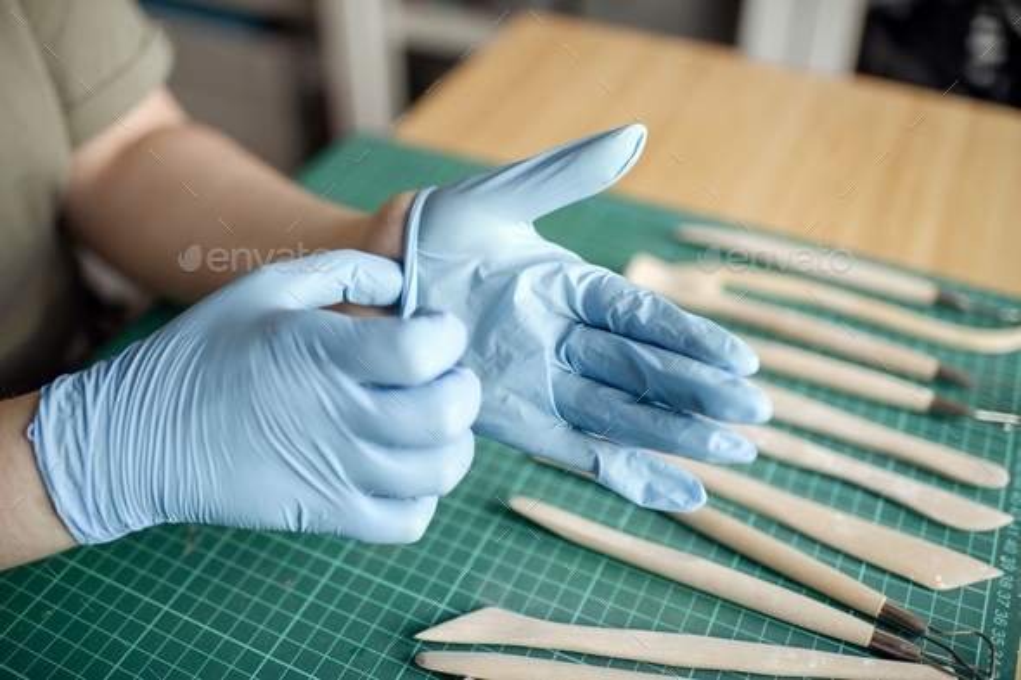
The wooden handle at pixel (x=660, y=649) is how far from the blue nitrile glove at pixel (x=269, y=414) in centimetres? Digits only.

17.5

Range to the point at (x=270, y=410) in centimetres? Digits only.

49.2

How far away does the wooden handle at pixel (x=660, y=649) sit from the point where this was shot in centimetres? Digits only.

52.1

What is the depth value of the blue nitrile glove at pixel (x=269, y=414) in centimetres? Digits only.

49.3

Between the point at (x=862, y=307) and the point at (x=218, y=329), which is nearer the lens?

point at (x=218, y=329)

